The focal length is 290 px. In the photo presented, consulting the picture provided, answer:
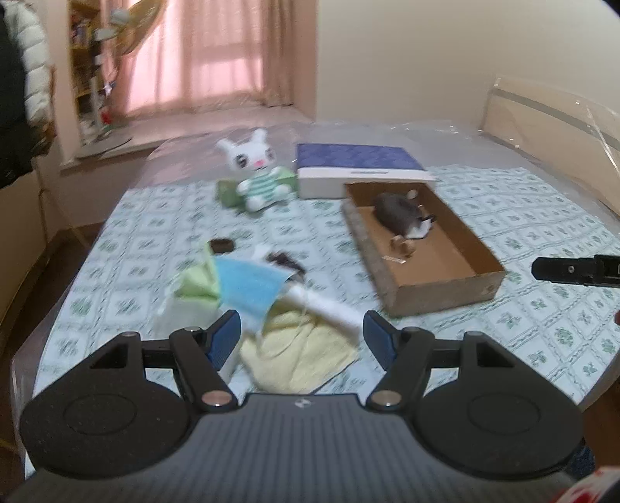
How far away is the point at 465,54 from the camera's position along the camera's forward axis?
4.261 ft

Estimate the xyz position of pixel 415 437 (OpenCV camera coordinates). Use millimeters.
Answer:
(23, 39, 47)

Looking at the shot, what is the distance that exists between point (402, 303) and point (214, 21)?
2.16 m

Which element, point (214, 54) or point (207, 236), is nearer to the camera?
point (207, 236)

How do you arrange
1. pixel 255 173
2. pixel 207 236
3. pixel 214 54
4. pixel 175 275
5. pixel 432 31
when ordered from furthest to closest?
pixel 214 54 > pixel 432 31 > pixel 255 173 > pixel 207 236 > pixel 175 275

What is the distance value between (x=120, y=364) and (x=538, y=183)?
139.2cm

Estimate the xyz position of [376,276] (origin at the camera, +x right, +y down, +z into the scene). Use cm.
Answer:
(12.0, 4.9, 45.3)

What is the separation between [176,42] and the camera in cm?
154.8

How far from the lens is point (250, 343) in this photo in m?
0.34

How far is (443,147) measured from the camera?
111.7 cm

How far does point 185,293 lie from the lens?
401 mm

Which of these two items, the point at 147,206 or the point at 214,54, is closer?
the point at 147,206

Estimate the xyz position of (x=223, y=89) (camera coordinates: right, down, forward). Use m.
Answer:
(-0.572, -1.140, 1.842)

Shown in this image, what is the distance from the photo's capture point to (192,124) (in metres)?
1.55

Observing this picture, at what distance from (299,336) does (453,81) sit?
5.944 ft

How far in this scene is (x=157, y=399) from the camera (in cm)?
5.5

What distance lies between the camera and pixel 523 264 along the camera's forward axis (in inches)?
19.48

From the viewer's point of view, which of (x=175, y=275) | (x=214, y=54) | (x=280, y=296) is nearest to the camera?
(x=280, y=296)

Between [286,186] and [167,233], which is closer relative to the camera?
[167,233]

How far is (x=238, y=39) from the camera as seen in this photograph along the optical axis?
165.5 centimetres

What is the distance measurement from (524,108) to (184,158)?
189.1 cm

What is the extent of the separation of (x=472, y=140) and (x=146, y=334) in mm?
1656

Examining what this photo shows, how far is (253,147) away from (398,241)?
37.3 centimetres
